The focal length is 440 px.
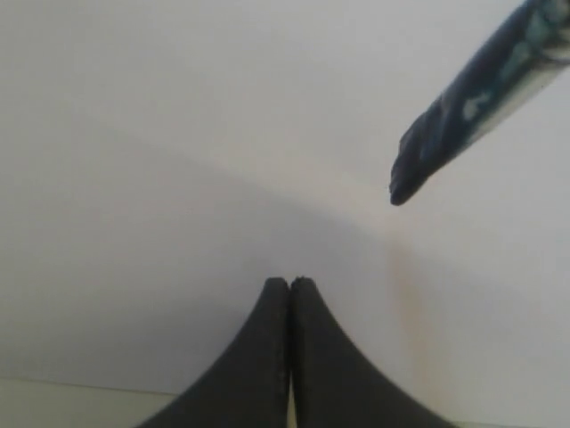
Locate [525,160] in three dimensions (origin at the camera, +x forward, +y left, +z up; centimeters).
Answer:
(18.2, -9.9, 1.4)

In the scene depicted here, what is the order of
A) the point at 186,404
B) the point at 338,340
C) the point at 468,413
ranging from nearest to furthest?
the point at 186,404 → the point at 338,340 → the point at 468,413

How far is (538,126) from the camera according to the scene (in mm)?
190

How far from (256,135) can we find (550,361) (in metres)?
0.131

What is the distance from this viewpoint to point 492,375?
0.486ft

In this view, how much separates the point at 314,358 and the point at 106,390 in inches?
3.02

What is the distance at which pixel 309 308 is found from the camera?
0.318 ft

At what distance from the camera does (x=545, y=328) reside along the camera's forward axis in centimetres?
15.7

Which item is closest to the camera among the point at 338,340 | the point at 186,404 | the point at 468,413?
the point at 186,404

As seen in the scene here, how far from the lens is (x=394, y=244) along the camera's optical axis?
15.9 centimetres

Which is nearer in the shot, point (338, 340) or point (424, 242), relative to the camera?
point (338, 340)

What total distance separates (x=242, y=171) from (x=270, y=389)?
100mm

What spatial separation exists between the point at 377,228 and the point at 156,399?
0.298 ft

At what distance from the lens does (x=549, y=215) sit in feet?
0.571

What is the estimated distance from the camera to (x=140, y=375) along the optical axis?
12.8 centimetres

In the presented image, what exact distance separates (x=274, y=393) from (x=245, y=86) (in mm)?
128

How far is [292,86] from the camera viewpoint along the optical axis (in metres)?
0.176

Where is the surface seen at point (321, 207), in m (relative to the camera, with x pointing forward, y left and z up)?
(0.160, -0.014, -0.005)

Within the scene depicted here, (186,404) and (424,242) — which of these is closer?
(186,404)

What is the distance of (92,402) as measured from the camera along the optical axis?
0.123 m

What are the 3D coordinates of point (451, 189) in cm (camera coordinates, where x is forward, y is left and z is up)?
(17.1, -6.5, 0.2)

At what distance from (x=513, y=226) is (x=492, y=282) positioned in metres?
0.025

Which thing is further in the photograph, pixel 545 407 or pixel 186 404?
pixel 545 407
